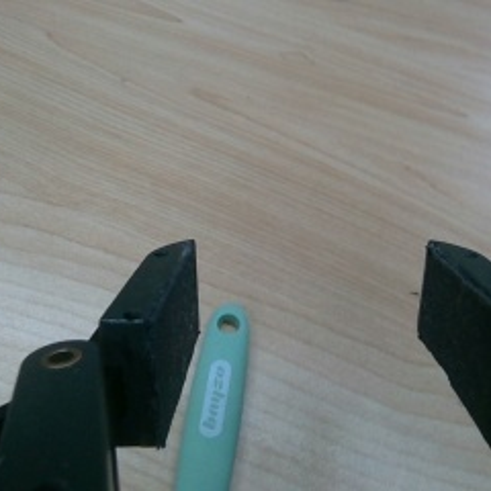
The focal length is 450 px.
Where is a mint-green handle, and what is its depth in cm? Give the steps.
Pixel: (211, 422)
Edges: (191, 394), (241, 402)
Size in the image = √((241 − 191)² + (402 − 394)²) = 51 px
True size ≈ 1.7 cm
Distance = focal length × true size ÷ size in the image = 450 × 1.7 ÷ 51 = 15.0 cm
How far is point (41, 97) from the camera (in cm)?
21.6
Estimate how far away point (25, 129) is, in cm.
20.4
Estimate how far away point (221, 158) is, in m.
0.21
